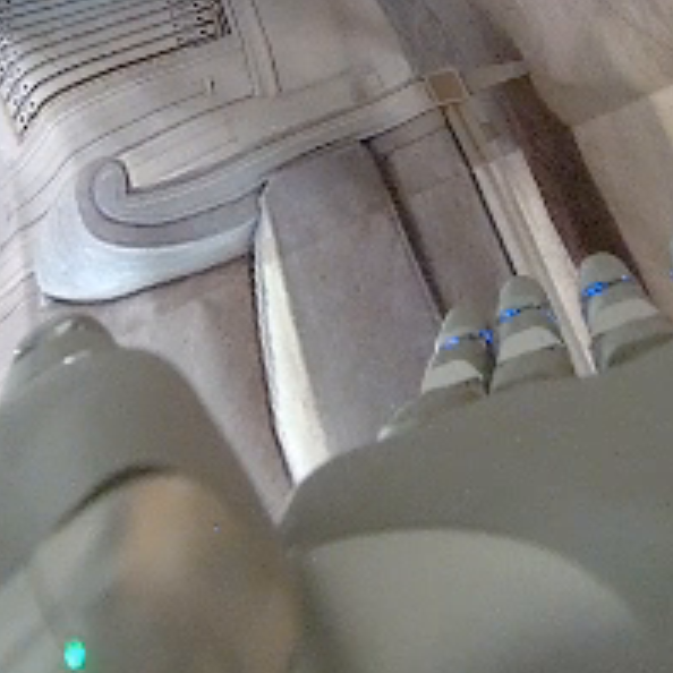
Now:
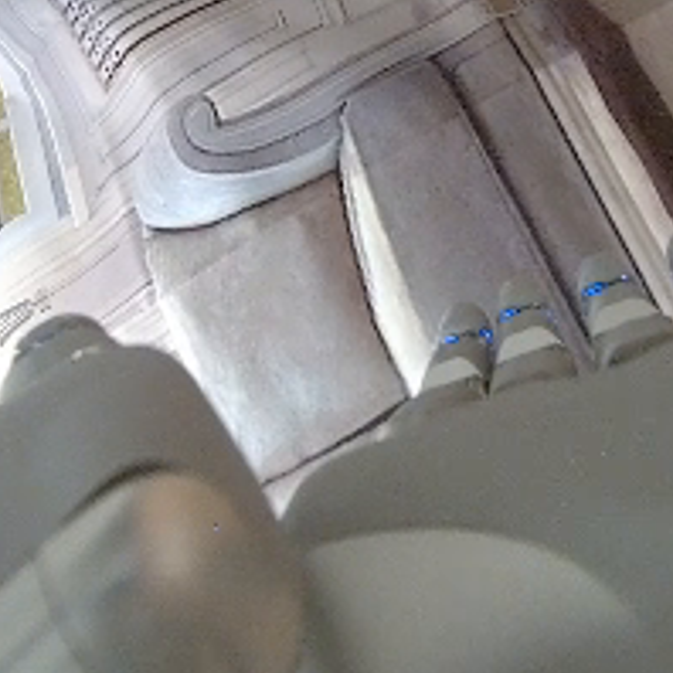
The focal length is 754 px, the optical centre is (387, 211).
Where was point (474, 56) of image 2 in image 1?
[410, 144]
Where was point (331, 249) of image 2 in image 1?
[233, 343]
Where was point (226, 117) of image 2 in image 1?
[138, 184]
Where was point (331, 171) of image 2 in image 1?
[243, 255]
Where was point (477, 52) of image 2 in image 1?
[414, 141]
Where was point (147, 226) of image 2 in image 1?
[45, 294]
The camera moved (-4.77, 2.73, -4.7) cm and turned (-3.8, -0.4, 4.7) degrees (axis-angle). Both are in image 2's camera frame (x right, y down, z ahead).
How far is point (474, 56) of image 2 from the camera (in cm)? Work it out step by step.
Match in image 1: (410, 144)
Lens distortion: small, but non-square pixels can throw off triangulation
Estimated depth: about 53.0 cm
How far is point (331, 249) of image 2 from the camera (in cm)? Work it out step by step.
Match in image 1: (233, 343)
Lens distortion: small, but non-square pixels can throw off triangulation
Estimated depth: about 52.0 cm
